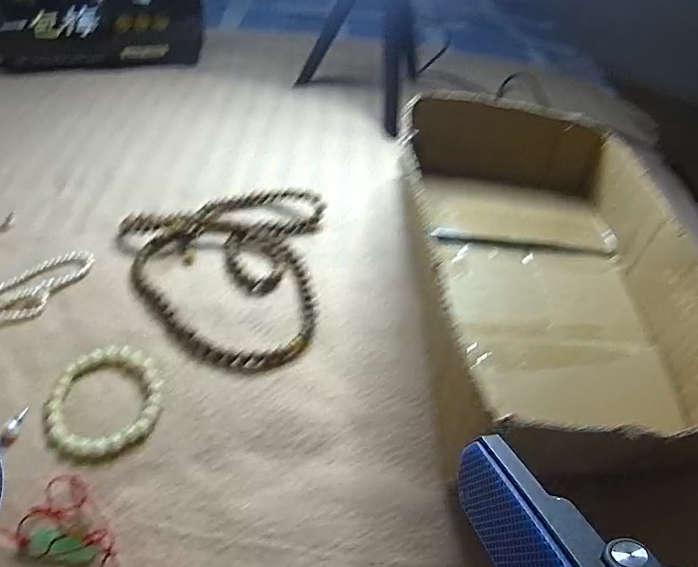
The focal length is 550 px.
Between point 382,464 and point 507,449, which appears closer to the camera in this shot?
point 507,449

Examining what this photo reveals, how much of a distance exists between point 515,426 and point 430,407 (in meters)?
0.082

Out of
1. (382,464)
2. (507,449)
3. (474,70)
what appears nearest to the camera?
(507,449)

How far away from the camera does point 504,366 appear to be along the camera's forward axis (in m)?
0.279

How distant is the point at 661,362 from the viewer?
0.961 feet

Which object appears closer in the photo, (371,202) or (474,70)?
(371,202)

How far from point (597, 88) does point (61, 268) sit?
0.655 meters

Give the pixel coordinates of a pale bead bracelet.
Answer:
(105, 404)

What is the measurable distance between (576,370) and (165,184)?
293 mm

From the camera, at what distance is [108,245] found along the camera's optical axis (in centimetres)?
31.2

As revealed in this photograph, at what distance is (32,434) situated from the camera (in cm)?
21.6

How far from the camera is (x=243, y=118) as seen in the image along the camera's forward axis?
1.455 ft

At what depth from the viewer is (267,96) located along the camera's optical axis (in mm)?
480

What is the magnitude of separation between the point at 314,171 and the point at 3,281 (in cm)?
23.1

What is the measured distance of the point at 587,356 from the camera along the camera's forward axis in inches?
11.47

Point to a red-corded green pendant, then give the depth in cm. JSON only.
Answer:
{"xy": [63, 534], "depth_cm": 18.7}

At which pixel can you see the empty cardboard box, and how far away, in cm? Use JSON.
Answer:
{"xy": [578, 260], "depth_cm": 35.1}

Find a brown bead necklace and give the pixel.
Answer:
(233, 278)

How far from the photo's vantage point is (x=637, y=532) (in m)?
0.223

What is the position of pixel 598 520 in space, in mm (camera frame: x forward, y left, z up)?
(227, -126, -111)

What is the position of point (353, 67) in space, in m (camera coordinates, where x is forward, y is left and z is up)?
(0.549, -0.012, 0.228)
